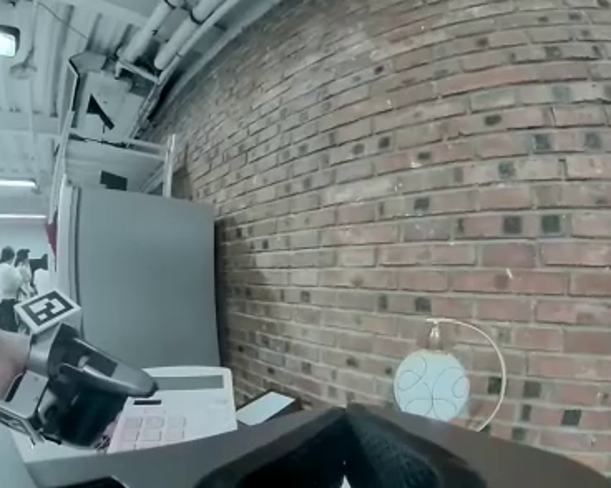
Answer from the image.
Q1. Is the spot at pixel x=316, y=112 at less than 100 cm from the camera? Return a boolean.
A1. True

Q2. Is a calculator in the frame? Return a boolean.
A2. True

